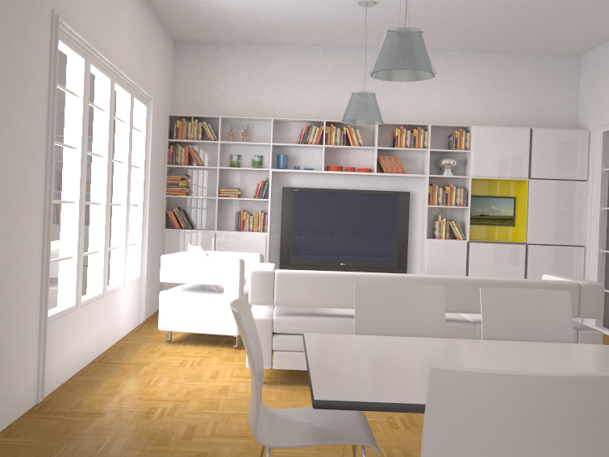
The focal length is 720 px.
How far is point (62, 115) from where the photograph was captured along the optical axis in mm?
4949

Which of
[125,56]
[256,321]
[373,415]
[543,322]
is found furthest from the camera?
[125,56]

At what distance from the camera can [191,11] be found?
26.0ft

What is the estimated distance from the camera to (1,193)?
3.81 metres

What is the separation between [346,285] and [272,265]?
76cm

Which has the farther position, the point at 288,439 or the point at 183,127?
the point at 183,127

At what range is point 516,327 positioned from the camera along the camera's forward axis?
3.79 meters

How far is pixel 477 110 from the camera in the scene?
374 inches

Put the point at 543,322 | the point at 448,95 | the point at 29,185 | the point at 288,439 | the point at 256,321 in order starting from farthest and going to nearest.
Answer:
the point at 448,95 > the point at 256,321 > the point at 29,185 > the point at 543,322 > the point at 288,439

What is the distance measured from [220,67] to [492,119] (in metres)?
3.66

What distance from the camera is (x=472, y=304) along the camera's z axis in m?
5.32

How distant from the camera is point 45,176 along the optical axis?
177 inches

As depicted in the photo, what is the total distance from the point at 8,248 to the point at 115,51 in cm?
279

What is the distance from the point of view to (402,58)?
4.71m

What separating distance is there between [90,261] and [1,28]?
254 cm

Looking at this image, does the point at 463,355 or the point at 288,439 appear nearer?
the point at 288,439

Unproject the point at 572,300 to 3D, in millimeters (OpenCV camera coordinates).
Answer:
(1965, 526, 5345)

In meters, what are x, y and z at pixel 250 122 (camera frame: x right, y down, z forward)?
(-0.71, -1.40, 9.35)

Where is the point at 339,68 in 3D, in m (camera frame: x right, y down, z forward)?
(0.46, -2.12, 9.45)

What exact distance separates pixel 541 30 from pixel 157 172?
478 cm

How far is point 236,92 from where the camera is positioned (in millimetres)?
9419

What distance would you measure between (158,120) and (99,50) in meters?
2.80

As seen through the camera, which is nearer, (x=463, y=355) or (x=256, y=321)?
(x=463, y=355)
